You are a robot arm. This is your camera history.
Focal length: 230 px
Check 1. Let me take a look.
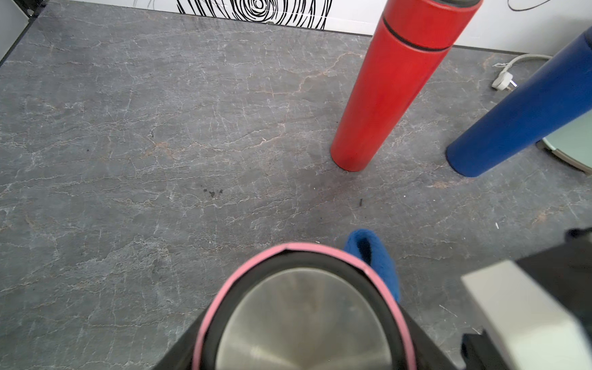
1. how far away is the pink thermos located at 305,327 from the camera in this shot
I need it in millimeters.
68 millimetres
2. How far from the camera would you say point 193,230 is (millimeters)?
293 millimetres
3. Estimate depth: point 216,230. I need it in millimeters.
295 millimetres
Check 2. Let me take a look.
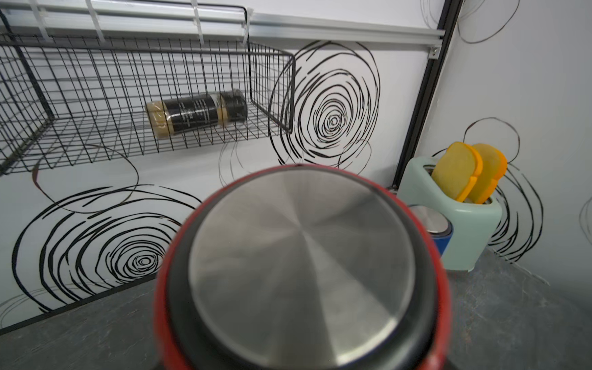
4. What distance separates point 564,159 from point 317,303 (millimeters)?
663 millimetres
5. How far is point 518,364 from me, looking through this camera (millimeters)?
355 millimetres
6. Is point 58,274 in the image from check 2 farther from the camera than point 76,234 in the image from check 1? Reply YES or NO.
YES
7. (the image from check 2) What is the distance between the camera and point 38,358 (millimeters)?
352 millimetres
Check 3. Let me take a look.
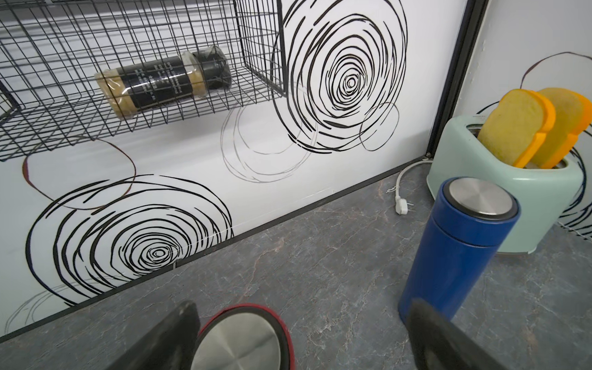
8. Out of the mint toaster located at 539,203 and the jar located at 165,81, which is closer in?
the jar
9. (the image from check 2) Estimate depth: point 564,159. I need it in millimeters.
445 millimetres
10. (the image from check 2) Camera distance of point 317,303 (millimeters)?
68 millimetres
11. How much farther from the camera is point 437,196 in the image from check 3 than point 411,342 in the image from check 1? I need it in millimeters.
156 millimetres
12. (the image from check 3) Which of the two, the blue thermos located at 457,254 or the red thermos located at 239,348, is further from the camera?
the blue thermos
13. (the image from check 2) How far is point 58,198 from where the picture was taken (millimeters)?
363 millimetres
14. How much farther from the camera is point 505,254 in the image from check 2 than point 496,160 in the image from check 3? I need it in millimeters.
237 millimetres
